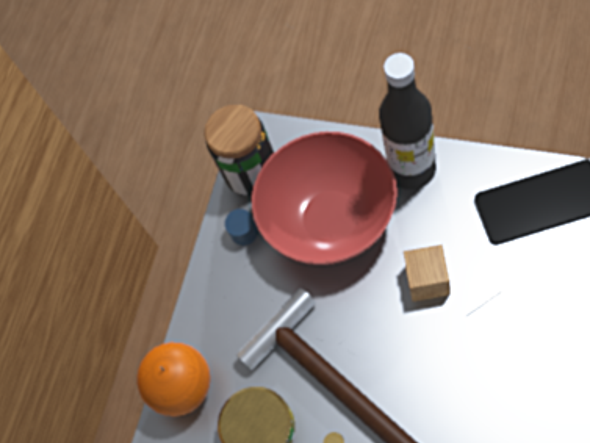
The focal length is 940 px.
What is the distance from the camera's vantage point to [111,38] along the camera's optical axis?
2.193 metres

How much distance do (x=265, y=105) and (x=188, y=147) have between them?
0.190 m

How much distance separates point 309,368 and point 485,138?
0.979m

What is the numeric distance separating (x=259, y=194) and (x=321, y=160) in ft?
0.316

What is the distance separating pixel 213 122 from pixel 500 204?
0.358 metres

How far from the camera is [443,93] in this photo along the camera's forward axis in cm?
197.8

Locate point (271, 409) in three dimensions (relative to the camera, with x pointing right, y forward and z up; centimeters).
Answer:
(-2.6, 105.2, -21.1)

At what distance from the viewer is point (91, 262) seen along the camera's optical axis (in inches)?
65.64

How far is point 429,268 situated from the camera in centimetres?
107.6

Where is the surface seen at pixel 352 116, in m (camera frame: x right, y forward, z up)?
(0.122, 1.993, 0.222)

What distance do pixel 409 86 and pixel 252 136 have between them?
0.210 metres

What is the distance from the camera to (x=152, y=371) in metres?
1.051

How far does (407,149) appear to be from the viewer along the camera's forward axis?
3.536ft

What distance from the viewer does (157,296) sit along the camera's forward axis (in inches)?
74.81

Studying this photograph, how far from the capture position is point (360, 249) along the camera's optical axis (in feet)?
3.546

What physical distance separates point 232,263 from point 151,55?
1.099 meters

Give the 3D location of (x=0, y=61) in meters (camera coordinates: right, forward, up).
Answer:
(-0.409, 1.307, 0.222)

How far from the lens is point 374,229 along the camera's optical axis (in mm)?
1134
